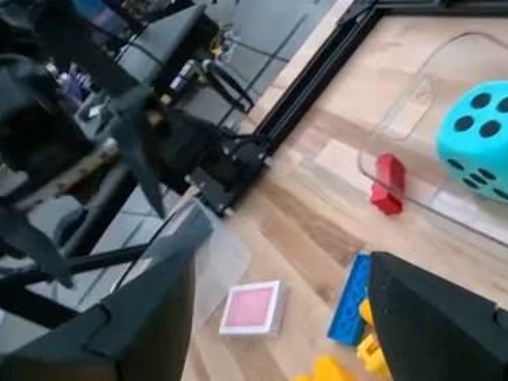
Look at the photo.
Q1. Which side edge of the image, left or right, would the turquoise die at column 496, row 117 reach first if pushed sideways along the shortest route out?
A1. Right

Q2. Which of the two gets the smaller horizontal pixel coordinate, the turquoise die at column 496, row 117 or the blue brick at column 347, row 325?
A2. The blue brick

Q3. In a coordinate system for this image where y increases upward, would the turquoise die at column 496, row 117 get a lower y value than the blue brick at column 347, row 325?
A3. No

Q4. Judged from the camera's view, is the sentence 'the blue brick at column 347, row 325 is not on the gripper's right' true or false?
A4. False

